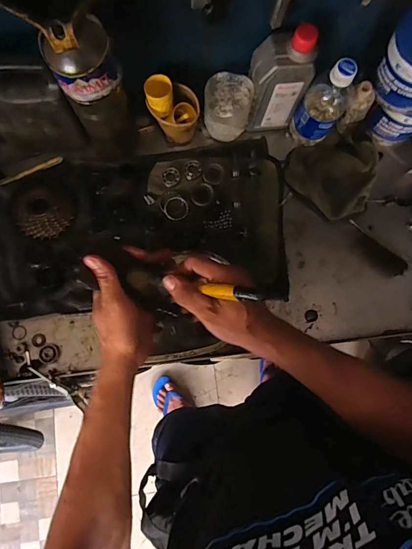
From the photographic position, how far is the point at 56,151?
0.62 m

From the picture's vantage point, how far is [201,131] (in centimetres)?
63.3

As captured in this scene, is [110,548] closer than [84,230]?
Yes

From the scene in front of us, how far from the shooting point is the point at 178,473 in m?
0.51

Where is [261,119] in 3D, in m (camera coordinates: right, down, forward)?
(0.090, -0.251, 0.607)

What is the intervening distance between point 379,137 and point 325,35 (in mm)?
207

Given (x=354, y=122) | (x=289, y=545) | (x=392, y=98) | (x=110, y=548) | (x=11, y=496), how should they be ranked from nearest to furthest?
(x=289, y=545) → (x=110, y=548) → (x=392, y=98) → (x=354, y=122) → (x=11, y=496)

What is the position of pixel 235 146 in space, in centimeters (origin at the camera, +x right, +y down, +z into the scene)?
(5.0, -21.7, 63.1)

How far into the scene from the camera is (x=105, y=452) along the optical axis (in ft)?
1.24

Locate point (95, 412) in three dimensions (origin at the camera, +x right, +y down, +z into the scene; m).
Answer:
(-0.116, 0.146, 0.389)

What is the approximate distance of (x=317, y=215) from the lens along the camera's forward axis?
618 millimetres

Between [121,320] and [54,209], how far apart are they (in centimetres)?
27.3

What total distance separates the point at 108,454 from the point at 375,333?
439 mm

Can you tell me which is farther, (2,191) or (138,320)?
(2,191)

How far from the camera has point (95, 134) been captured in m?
0.55

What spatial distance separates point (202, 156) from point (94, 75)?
23.7 cm

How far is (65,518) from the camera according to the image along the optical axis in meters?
0.35

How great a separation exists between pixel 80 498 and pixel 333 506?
24.0 cm

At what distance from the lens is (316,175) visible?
0.62 meters

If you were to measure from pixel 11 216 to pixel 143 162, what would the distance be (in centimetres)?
23.0

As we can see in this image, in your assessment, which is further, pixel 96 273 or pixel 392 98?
pixel 392 98

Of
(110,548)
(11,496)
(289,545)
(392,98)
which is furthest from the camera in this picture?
(11,496)

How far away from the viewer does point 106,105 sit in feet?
1.61
